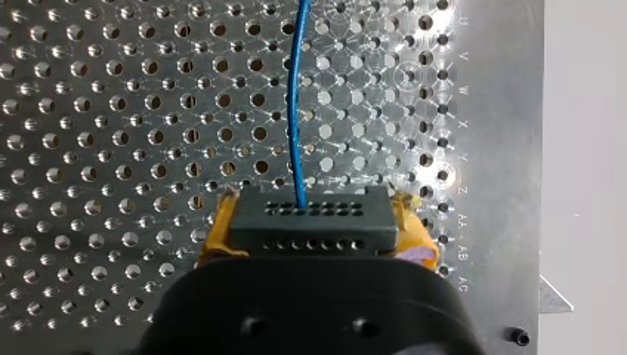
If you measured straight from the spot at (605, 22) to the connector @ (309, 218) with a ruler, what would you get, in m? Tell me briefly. That's roughly 0.280 metres.
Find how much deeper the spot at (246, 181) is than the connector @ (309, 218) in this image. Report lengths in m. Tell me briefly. About 0.169 metres further away.
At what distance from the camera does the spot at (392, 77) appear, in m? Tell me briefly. 0.276 metres from the camera.
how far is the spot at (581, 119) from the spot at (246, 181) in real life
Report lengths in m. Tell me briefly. I'd say 0.223 metres.
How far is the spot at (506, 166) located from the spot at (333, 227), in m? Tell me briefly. About 0.216 metres.
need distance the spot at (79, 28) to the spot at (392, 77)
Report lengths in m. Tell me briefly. Around 0.189 metres.
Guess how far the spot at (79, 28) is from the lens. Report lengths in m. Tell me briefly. Around 0.262 metres.
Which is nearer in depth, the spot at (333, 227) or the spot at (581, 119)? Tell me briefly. The spot at (333, 227) is the nearer one.
